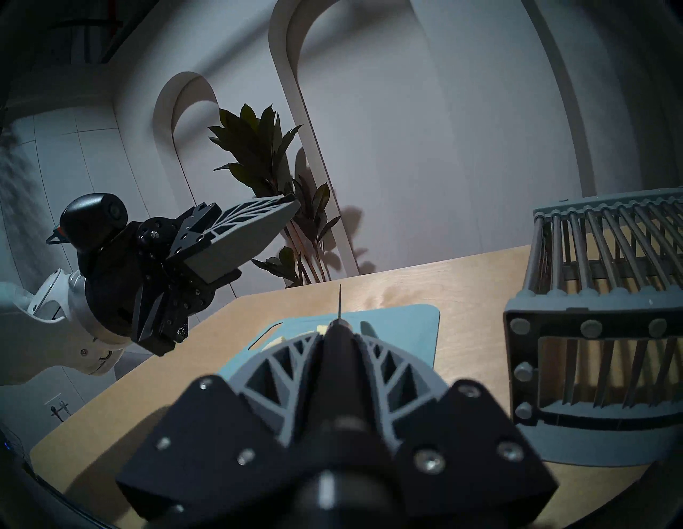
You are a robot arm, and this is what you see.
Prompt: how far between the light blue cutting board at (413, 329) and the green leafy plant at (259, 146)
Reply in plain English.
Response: About 1329 millimetres, straight-line.

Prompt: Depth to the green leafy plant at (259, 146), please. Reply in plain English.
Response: About 1311 millimetres.

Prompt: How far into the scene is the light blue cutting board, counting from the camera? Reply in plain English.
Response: It's about 292 millimetres away.

